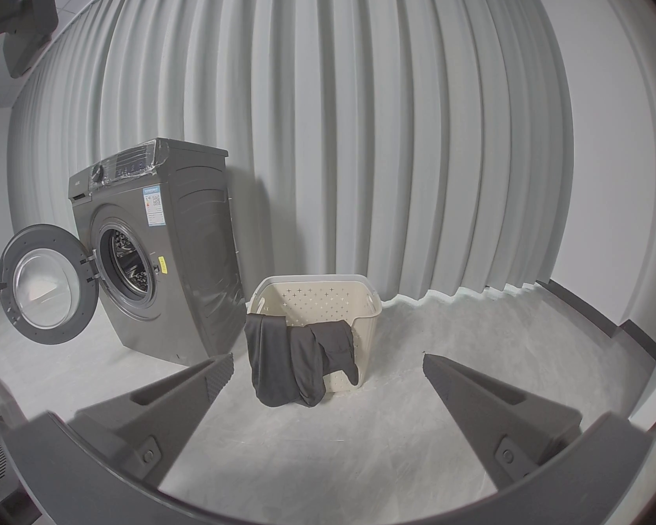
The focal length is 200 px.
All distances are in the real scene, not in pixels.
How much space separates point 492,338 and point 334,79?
1493 millimetres

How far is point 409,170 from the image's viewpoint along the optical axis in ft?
3.060

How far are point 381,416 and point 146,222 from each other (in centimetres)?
94.1

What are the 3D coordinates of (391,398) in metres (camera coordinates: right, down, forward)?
(0.225, 0.481, 0.629)

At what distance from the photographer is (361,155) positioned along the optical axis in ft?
2.871

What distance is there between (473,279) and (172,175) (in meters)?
1.587

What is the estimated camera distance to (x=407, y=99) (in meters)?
0.780

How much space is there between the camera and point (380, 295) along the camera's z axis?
46.17 inches

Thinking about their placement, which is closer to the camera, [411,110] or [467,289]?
[411,110]

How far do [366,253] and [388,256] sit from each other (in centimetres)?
11.9

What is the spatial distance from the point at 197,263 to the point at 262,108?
761 mm

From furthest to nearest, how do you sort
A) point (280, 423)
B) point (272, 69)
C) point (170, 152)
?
point (272, 69)
point (280, 423)
point (170, 152)

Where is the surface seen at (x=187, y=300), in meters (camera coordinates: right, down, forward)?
(-0.445, 0.124, 0.565)

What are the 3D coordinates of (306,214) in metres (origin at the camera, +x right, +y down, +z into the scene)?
(-0.111, -0.246, 1.032)

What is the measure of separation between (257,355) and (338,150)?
92.7cm

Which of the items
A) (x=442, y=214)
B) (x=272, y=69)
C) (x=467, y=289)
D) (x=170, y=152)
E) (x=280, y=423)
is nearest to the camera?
(x=170, y=152)

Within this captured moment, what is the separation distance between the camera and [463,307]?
1.106 metres

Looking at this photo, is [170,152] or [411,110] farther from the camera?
[411,110]

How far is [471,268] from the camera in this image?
1.135m

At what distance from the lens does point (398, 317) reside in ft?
3.483

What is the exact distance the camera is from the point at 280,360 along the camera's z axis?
19.90 inches

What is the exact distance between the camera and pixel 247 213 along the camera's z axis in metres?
0.999

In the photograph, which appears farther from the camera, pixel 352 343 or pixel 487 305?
pixel 487 305
